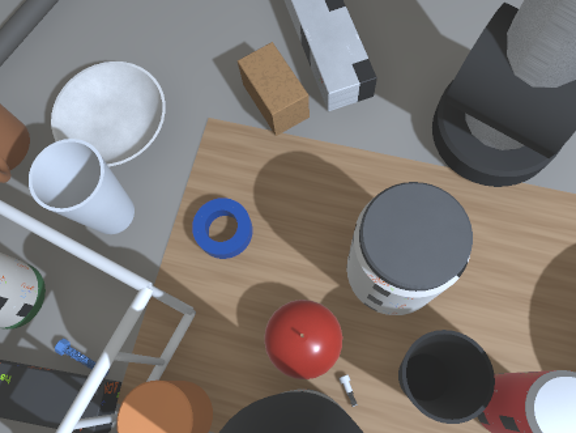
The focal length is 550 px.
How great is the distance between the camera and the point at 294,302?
47.3cm

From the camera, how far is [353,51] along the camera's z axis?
55.2 cm

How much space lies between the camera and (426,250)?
1.279ft

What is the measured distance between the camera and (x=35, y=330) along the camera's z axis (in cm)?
52.5

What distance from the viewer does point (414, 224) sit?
1.298ft

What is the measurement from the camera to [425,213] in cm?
39.8

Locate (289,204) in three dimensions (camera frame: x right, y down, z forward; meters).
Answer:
(0.000, -0.012, 0.548)

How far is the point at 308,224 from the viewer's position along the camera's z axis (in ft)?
1.773

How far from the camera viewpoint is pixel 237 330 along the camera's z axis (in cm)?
51.4

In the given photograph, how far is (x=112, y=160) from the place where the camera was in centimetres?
55.9
